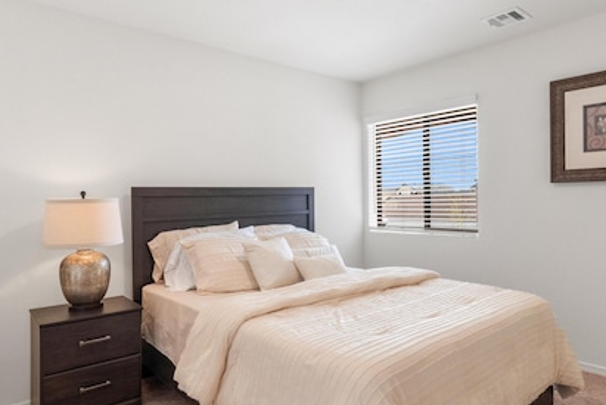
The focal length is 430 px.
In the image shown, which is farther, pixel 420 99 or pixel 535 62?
pixel 420 99

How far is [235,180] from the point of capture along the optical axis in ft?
12.1

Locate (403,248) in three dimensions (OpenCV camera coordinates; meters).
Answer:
(0.98, 0.44, 4.21)

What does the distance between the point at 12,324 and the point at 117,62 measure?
181 cm

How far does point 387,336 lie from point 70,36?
2.70 m

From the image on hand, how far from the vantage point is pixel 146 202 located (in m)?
3.12

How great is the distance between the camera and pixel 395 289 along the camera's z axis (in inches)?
104

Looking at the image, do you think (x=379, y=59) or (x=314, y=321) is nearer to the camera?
(x=314, y=321)

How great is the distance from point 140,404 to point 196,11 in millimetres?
2467

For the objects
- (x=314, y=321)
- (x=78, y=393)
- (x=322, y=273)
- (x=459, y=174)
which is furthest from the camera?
(x=459, y=174)

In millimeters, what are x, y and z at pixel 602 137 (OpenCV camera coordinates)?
(2057, -446, 2927)

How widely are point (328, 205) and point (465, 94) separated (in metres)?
1.63

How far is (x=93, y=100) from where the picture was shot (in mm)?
2940

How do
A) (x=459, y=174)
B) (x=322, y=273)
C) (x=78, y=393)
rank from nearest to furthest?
(x=78, y=393), (x=322, y=273), (x=459, y=174)

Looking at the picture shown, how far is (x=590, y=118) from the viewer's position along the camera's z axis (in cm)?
297

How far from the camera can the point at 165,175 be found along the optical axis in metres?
3.28

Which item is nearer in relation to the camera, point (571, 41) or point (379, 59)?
point (571, 41)

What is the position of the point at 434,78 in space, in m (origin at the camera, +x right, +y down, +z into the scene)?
(1.20, -1.13, 3.90)

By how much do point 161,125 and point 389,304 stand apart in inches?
82.9

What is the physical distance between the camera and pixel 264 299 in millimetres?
2255

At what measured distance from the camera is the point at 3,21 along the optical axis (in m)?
2.62

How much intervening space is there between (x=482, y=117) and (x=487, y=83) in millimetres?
275

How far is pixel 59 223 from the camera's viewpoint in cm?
239
